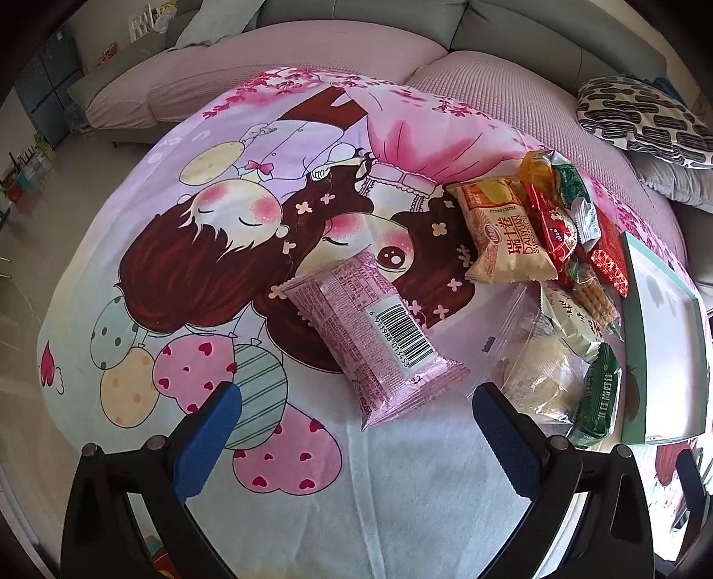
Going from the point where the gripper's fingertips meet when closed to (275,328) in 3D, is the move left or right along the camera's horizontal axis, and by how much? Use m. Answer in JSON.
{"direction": "left", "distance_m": 0.051}

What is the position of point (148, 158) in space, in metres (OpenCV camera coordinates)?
(-0.243, -0.174, 0.217)

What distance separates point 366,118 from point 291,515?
0.351 meters

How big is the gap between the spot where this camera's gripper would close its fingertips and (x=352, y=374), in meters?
0.010

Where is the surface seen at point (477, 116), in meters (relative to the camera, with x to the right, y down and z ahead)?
(0.163, -0.252, 0.272)

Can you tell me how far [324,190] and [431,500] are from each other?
0.789 feet

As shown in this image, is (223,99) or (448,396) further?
(223,99)

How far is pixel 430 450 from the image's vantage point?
0.476 feet

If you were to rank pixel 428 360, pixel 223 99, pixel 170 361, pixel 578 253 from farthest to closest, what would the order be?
1. pixel 223 99
2. pixel 578 253
3. pixel 170 361
4. pixel 428 360

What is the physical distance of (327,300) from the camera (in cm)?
14.6

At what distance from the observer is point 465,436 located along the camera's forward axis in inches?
5.83

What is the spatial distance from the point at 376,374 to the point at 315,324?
0.046 m

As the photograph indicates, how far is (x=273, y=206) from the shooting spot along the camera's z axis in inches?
8.01

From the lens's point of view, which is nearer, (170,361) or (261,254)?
(170,361)

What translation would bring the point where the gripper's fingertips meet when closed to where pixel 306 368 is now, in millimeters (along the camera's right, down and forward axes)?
(-29, 2, 31)

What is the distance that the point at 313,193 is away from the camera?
0.692 ft

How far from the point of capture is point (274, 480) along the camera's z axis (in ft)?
0.441

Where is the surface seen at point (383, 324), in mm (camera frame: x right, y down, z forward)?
(14, 9, 137)

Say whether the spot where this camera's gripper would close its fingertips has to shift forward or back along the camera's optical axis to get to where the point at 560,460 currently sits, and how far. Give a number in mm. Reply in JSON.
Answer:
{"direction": "back", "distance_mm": 78}

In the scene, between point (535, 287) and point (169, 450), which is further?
point (535, 287)

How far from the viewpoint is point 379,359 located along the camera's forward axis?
13.2 cm

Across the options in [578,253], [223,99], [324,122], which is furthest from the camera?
[223,99]

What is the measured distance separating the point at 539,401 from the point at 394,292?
0.352 ft

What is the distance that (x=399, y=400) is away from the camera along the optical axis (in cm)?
13.5

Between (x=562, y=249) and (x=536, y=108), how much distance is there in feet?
1.280

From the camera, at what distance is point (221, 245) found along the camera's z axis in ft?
0.611

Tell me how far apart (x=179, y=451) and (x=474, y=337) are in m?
0.175
